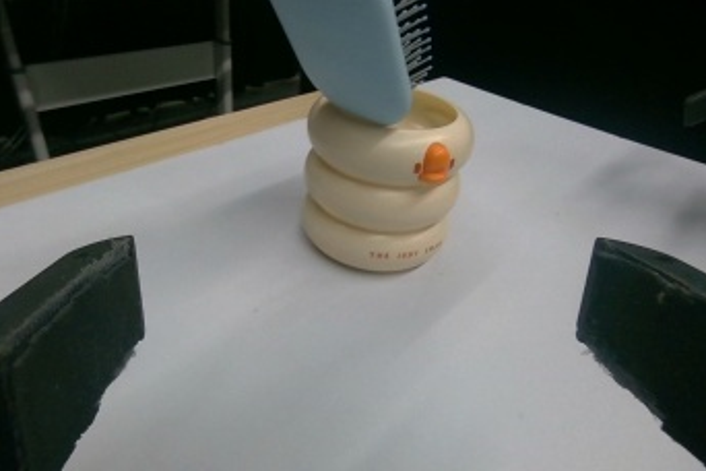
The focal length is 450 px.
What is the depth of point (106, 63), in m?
1.521
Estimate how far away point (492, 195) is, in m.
0.396
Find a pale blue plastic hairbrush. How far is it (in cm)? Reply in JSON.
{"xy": [351, 17], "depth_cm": 18.5}
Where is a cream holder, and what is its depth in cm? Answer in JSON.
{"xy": [382, 178], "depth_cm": 25.1}
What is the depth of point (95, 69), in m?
1.510
